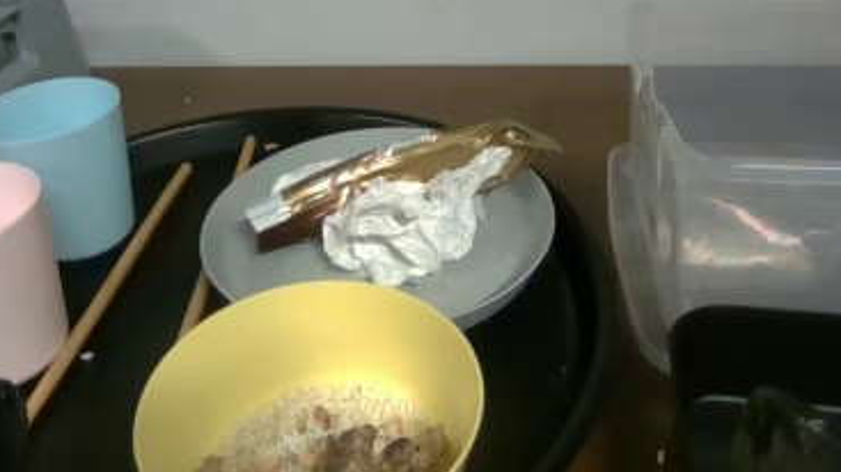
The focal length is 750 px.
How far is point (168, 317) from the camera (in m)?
0.37
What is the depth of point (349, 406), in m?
0.30
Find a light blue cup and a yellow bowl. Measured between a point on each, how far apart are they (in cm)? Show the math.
Light blue cup: at (90, 195), depth ≈ 40.0 cm
Yellow bowl: at (315, 333), depth ≈ 30.7 cm
Offset across the image ≈ 13.8 cm
Depth offset = 40.0 − 30.7 = 9.3 cm
Straight-line distance = √(offset across the image² + depth offset²) = √(13.8² + 9.3²) = 16.6 cm
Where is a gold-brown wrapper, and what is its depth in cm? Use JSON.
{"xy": [287, 218], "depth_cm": 39.5}
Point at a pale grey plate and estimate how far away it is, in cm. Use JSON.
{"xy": [477, 285], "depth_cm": 36.9}
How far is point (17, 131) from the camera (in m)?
0.41
